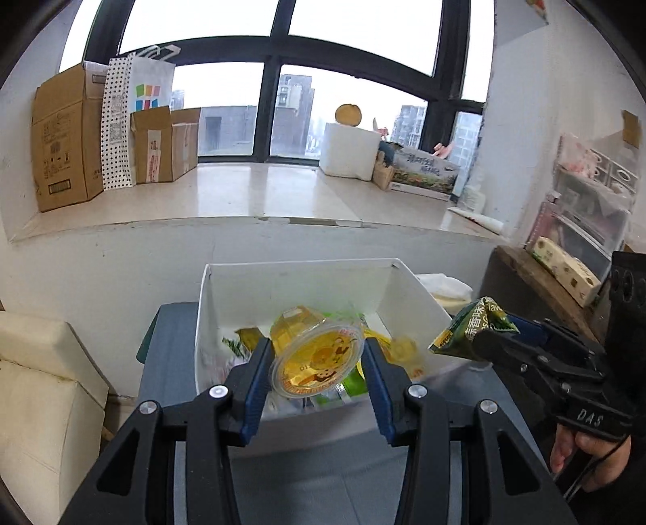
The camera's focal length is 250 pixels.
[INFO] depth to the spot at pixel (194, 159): 68 cm.
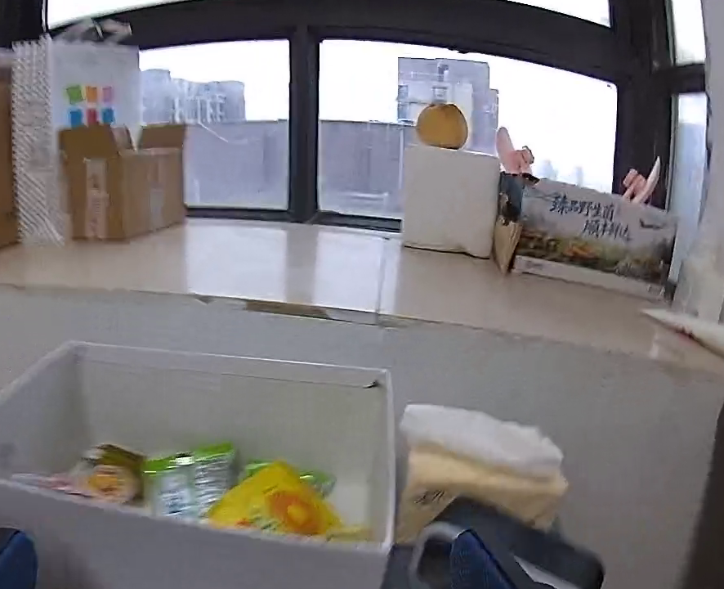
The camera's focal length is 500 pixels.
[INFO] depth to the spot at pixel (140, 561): 22 cm.
